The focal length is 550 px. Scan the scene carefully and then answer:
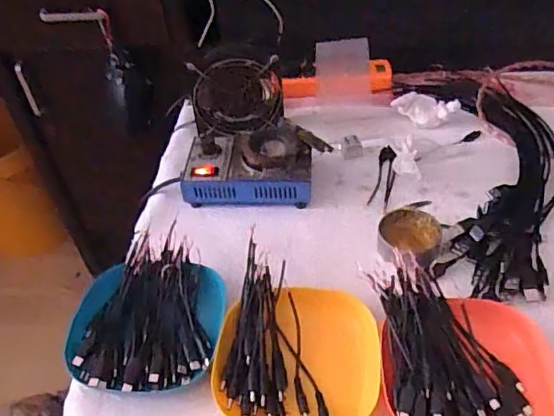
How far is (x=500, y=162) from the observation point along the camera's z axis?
66.1cm

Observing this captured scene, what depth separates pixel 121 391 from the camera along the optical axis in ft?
1.523

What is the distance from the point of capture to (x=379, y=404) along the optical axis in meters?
0.427

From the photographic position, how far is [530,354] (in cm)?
45.9

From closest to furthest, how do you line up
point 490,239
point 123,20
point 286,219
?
point 490,239, point 286,219, point 123,20

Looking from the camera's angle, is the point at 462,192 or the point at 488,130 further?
the point at 488,130

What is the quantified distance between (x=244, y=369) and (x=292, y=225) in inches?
7.86

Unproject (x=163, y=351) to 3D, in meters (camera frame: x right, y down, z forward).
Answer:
(-0.101, 0.127, 0.486)

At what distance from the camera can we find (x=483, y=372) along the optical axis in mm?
456

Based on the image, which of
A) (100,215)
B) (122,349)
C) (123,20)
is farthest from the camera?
(100,215)

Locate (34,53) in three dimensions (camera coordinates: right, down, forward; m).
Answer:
(-0.376, -0.239, 0.845)

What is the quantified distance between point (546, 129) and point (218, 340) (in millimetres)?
495

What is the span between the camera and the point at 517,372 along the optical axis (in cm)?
45.8

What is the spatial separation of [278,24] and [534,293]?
493 mm

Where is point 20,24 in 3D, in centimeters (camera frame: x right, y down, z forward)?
(-37.9, -27.0, 80.6)

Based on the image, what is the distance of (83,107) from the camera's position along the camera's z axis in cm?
90.4

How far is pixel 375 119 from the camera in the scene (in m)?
0.743

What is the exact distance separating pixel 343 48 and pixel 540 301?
39.7 cm

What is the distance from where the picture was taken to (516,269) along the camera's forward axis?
0.527 meters

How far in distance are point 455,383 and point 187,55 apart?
1.981 ft

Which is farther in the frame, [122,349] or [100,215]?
[100,215]

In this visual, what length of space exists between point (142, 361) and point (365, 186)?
1.070 feet

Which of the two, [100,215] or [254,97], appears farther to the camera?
[100,215]
